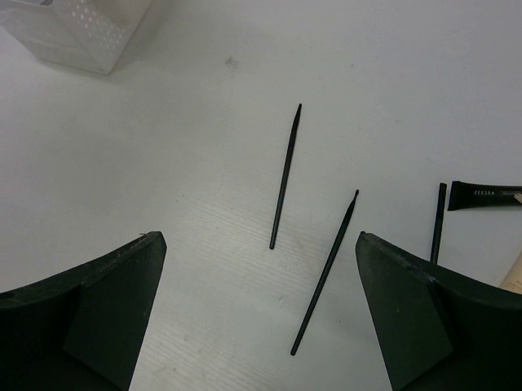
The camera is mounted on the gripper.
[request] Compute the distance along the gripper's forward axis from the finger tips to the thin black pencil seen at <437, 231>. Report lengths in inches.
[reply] Around 3.3 in forward.
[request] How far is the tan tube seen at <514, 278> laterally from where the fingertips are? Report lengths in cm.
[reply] 21.1 cm right, roughly.
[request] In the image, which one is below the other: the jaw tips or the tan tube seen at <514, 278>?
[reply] In the image, the tan tube seen at <514, 278> is below the jaw tips.
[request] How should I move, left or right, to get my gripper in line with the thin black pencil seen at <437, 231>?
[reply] Easy: right.
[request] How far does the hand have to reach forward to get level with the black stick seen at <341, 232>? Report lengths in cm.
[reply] 8.8 cm from the fingertips.
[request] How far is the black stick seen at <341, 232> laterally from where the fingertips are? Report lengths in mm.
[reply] Maybe 77 mm right.
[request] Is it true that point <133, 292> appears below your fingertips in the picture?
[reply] Yes.
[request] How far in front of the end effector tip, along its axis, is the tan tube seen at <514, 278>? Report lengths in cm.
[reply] Approx. 3.9 cm.
